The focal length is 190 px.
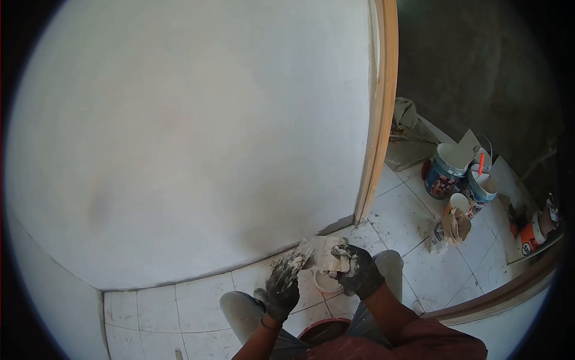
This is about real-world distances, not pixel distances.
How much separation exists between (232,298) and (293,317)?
1.774ft

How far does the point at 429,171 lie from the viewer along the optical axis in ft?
3.812

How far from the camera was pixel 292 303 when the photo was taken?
0.359 metres

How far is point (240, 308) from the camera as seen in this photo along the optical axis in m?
0.474

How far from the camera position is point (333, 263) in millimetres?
360

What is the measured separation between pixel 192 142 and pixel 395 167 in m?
1.510

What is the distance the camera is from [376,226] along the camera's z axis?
3.666ft

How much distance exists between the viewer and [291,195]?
76.4 cm

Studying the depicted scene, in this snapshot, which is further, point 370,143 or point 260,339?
point 370,143

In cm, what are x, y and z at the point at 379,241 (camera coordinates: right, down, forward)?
(58.5, 41.0, 104.1)

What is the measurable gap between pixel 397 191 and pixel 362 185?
1.916ft

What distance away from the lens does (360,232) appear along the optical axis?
1.119 m

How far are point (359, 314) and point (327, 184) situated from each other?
55.4cm

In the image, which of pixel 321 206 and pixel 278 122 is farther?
pixel 321 206

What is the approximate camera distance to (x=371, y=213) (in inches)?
47.39

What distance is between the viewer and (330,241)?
416 millimetres

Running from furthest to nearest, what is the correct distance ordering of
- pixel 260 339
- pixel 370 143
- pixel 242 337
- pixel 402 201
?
pixel 402 201 → pixel 370 143 → pixel 242 337 → pixel 260 339

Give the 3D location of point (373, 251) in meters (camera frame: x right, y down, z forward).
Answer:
(0.527, 0.461, 0.998)

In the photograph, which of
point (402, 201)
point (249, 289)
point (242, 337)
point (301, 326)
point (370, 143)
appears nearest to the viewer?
point (242, 337)

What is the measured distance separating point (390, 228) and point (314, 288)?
2.106 ft

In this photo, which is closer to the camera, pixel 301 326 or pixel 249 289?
pixel 301 326

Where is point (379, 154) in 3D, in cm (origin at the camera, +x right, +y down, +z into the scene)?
(39.6, -10.0, 73.3)

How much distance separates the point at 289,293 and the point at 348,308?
0.731m
